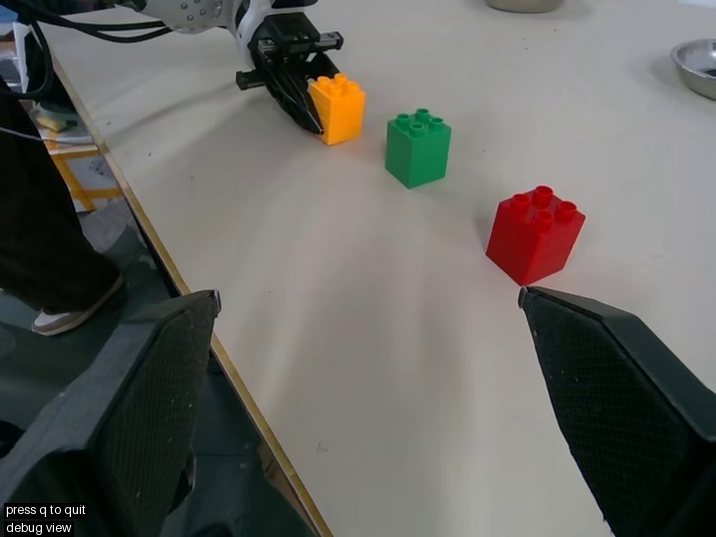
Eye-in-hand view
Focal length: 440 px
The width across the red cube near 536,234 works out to 0.044m.
